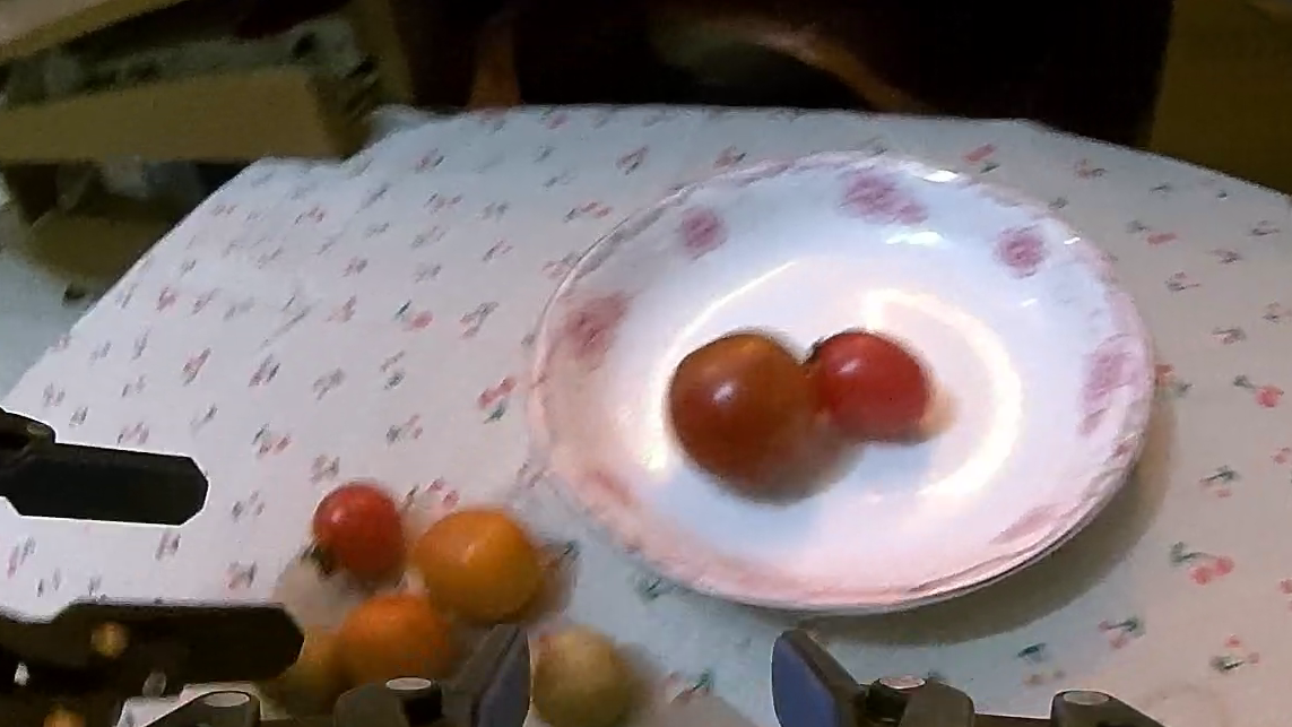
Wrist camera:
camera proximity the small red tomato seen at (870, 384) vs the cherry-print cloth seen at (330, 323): small red tomato
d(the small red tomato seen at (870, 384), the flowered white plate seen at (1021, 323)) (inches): 2.7
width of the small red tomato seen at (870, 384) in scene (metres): 0.030
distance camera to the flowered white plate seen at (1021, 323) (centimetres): 25.0
